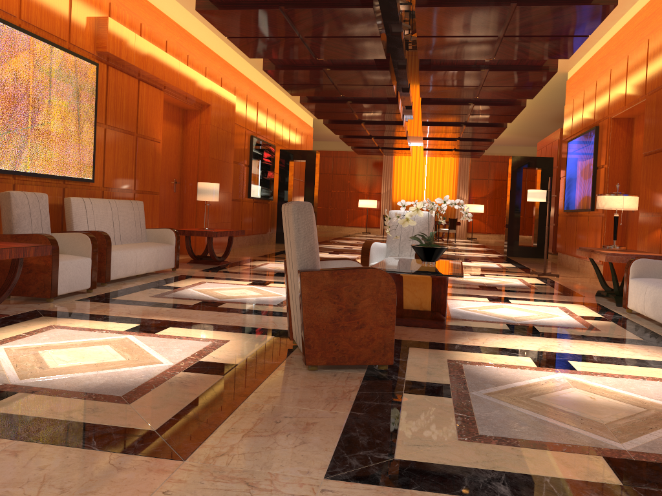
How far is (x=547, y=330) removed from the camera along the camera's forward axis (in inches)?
188

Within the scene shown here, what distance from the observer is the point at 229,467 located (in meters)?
2.00

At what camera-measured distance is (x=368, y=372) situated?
3.29 m

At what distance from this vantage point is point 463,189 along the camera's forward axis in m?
25.5

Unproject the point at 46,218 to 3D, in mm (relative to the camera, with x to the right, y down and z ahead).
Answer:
(-2751, -63, 5546)

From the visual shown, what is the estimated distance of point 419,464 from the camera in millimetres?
2104

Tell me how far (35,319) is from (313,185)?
10982 mm

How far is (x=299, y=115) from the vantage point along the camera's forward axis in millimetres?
18158

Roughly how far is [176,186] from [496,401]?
8422 mm

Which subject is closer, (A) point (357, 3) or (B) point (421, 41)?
(A) point (357, 3)

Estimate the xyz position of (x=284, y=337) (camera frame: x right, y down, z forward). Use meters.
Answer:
(-0.33, 0.80, 4.08)

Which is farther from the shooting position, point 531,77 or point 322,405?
point 531,77

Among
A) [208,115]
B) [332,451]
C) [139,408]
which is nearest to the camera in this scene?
[332,451]

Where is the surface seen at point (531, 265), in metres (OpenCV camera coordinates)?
(4.10, 0.83, 11.69)

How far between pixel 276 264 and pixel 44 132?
14.1 feet

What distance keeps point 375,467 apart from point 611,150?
868 centimetres

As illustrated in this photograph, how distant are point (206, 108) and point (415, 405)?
28.2ft

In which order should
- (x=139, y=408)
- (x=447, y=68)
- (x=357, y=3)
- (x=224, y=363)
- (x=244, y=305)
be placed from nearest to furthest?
(x=139, y=408) → (x=224, y=363) → (x=244, y=305) → (x=357, y=3) → (x=447, y=68)

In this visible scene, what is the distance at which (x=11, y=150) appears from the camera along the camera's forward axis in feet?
18.4

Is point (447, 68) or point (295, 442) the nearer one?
point (295, 442)

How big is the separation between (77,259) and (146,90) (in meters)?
3.72

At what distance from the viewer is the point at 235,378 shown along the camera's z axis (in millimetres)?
3055

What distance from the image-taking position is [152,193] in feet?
28.4
